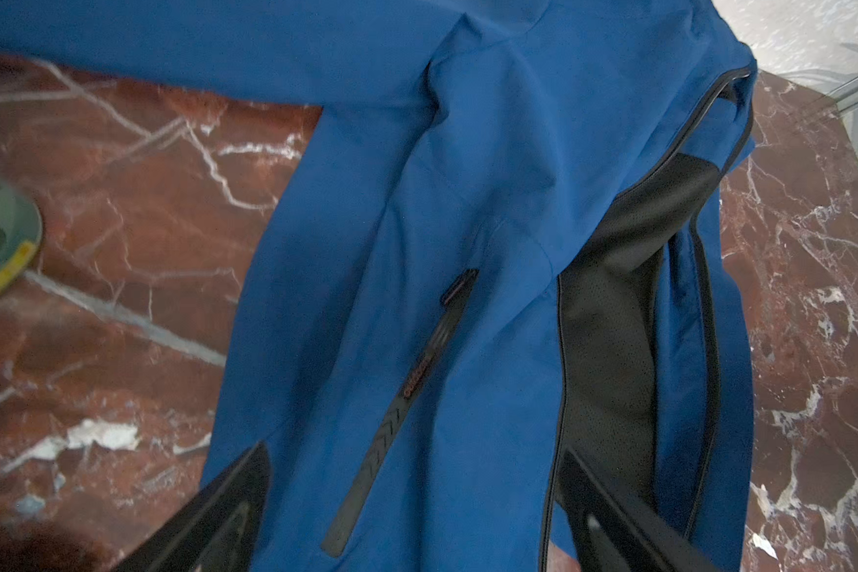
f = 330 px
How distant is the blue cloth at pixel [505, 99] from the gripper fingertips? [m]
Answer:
I estimate 0.239 m.
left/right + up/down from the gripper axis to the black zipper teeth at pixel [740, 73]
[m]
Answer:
Shift 0.297 m to the right and 0.109 m up.
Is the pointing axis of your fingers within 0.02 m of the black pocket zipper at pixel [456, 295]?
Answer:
no
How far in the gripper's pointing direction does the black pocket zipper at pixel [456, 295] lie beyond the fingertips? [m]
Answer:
0.136 m along the approach axis.
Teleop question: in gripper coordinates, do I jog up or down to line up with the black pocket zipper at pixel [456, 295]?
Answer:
The gripper should go down.
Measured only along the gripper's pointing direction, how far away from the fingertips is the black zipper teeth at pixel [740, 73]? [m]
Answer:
I'd say 0.275 m.
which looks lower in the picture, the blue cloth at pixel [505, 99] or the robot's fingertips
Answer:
The robot's fingertips are lower in the picture.
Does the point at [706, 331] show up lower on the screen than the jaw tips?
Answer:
No.
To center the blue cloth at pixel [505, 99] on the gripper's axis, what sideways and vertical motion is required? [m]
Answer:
The sideways and vertical offset from the gripper's axis to the blue cloth at pixel [505, 99] is 0.071 m to the right and 0.088 m up.
